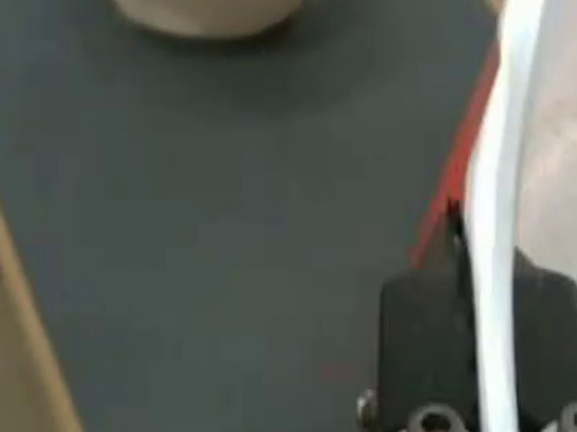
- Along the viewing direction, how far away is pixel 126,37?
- 455 millimeters.
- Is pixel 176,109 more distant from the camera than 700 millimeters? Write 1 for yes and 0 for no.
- 0
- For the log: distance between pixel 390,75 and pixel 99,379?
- 248 millimeters.
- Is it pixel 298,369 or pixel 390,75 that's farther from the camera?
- Pixel 390,75.
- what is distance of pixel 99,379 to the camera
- 361 millimeters.
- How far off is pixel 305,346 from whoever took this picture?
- 389 millimeters.
